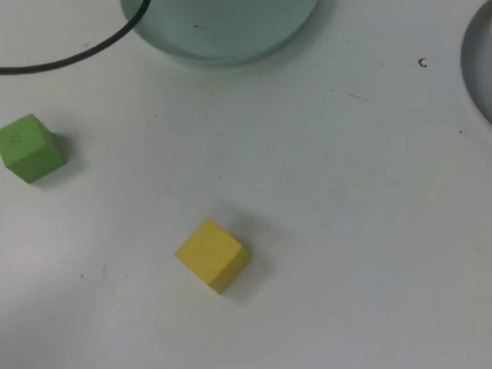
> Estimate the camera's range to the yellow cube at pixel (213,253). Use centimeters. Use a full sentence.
From the lens, the yellow cube at pixel (213,253) is about 39.7 cm away.
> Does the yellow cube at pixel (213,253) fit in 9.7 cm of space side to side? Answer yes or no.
yes
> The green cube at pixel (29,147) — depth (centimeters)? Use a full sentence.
The distance between the lens and the green cube at pixel (29,147) is 43.9 cm.
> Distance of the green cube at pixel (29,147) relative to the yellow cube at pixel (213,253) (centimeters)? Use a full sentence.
From the yellow cube at pixel (213,253) to the green cube at pixel (29,147) it is 17.2 cm.
